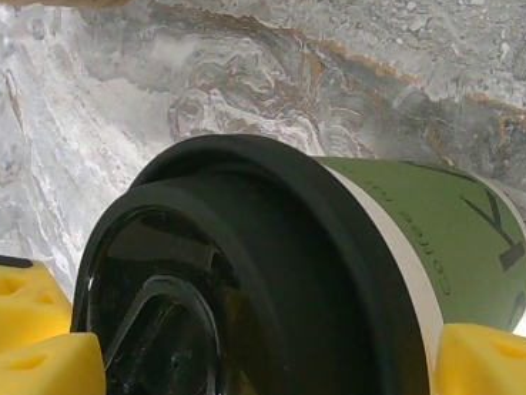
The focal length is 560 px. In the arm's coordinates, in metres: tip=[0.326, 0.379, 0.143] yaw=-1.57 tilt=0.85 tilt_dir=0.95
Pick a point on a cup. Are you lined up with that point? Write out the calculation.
Cup: pixel (432, 244)
Spot straight below the gripper: (269, 354)
Gap right in the image ≈ 0.007 m
Gap up in the image ≈ 0.013 m
Image right, in the arm's axes = (cos(yaw), sin(yaw)) = (cos(-1.57), sin(-1.57)) = (0.001, -1.000)
Image up, in the arm's axes = (-sin(yaw), cos(yaw)) = (1.000, 0.001)
Move = gap right × image right + gap up × image up = 0.007 × (0.001, -1.000) + 0.013 × (1.000, 0.001) = (0.013, -0.007) m
New position = tip + move = (0.326, 0.379) + (0.013, -0.007) = (0.339, 0.372) m
Distance to move = √(0.013² + (-0.007)²) = 0.015 m
Lined up (within 0.02 m)? 0.015 < 0.02, so yes
